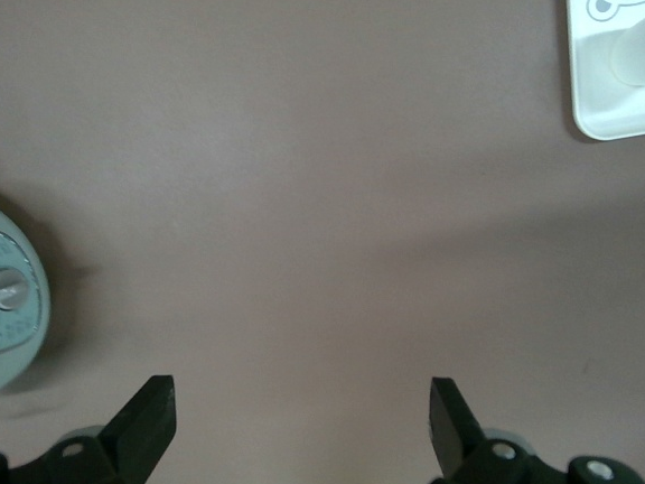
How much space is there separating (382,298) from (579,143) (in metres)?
0.267

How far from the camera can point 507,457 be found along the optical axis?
0.101 metres

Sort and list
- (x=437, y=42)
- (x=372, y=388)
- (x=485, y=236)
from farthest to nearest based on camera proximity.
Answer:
(x=372, y=388)
(x=485, y=236)
(x=437, y=42)

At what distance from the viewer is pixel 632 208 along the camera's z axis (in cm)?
46.0

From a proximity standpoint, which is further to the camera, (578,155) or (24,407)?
(24,407)

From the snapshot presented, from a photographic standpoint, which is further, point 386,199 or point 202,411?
point 202,411

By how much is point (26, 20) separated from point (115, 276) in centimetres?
28.4

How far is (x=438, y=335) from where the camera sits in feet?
1.639

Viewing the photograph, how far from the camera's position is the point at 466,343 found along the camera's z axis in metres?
0.500

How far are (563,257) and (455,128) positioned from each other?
18.8 cm

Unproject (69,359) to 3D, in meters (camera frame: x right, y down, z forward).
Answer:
(-0.306, 0.142, 0.529)

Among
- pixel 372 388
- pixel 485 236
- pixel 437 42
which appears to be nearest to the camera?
pixel 437 42

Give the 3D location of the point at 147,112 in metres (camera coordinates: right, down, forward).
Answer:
(-0.188, -0.139, 0.464)

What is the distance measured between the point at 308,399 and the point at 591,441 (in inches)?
13.65

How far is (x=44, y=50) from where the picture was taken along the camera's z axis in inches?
17.94

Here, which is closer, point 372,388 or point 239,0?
point 239,0

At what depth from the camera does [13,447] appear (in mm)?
558

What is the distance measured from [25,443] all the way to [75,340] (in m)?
0.163

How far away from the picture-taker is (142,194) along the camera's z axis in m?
0.482

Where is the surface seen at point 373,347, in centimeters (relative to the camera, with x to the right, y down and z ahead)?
(5.9, 12.3, 50.7)

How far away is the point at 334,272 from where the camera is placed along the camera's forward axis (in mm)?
490

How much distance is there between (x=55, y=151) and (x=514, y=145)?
19.59 inches

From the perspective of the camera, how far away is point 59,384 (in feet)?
1.760
